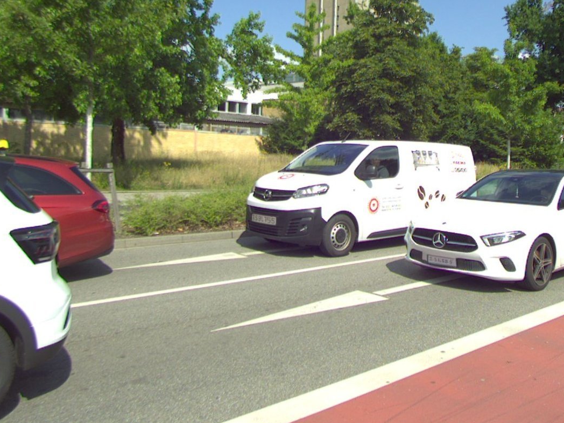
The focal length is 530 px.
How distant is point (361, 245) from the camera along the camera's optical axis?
369 inches

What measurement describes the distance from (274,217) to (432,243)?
254 centimetres

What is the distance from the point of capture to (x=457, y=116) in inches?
1574

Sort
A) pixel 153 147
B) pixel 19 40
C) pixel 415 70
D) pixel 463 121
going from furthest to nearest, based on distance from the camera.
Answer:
1. pixel 463 121
2. pixel 153 147
3. pixel 415 70
4. pixel 19 40

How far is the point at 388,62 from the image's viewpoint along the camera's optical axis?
28.2 m

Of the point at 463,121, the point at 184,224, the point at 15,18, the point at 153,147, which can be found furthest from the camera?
the point at 463,121

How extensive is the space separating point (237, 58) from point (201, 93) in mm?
3508

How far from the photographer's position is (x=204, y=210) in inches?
422

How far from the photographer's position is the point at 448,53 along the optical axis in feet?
126

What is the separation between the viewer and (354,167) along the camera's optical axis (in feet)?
28.0

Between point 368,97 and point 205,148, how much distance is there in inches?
435

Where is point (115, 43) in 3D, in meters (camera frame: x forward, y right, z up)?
(9.64, -2.95, 2.90)

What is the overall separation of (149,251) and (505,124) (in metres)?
14.0

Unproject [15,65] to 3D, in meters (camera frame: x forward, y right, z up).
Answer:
(14.68, -7.06, 3.75)

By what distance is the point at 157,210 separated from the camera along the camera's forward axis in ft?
33.3

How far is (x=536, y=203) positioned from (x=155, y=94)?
11779mm

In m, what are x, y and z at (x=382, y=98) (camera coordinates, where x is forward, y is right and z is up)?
(28.45, 5.48, 5.91)

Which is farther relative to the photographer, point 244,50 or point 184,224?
point 244,50

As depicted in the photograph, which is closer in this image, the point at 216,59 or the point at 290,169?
the point at 290,169

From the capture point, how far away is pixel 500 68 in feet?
56.0

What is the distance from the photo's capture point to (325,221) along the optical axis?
8.12 m

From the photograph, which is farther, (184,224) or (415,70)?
(415,70)

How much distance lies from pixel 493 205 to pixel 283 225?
3124 millimetres
